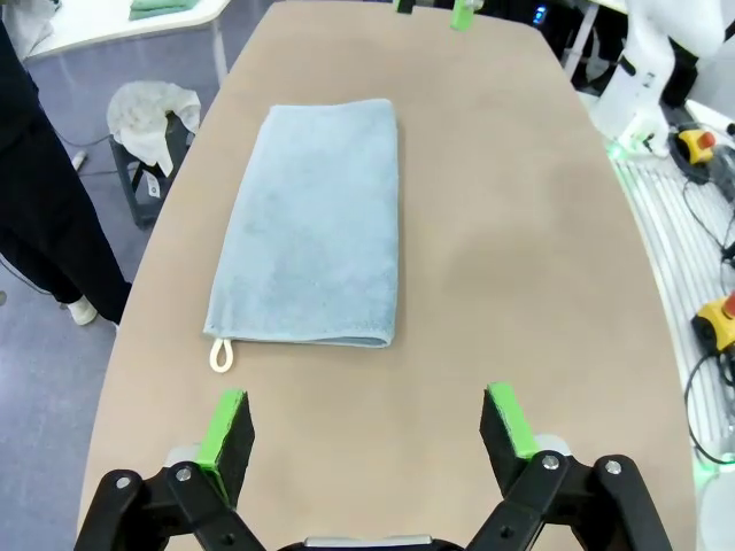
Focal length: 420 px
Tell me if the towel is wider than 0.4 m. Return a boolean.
False
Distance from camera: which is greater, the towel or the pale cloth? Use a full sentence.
Between the towel and the pale cloth, the one lying at greater depth is the pale cloth.
